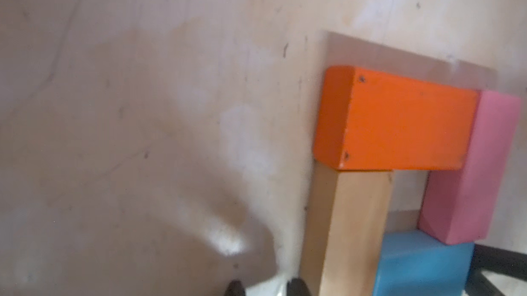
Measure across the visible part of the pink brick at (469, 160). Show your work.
Actual size: about 5.9 cm
Opposite edges: (447, 244), (489, 91)
Size in pixels = sqrt((489 - 447)^2 + (244 - 91)^2) = 159 px
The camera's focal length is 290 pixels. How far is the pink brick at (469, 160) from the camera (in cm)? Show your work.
Depth = focal length * actual size / size in pixels = 290 * 5.9 / 159 = 10.8 cm
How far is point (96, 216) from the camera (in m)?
0.075
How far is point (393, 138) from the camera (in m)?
0.093
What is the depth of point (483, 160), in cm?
11.7
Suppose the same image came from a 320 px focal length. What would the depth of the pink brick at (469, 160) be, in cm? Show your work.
Depth = focal length * actual size / size in pixels = 320 * 5.9 / 159 = 11.9 cm
